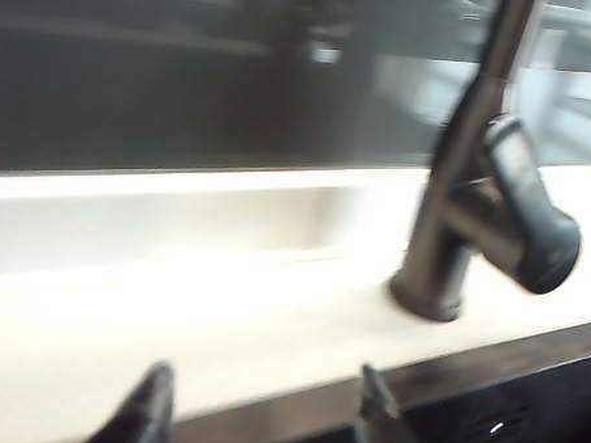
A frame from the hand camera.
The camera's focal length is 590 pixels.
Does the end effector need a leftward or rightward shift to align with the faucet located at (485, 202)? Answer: Right.
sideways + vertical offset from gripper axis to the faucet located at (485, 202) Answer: 9.1 centimeters to the right and 9.4 centimeters down.
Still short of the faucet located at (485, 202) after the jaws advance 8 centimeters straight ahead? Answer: Yes.
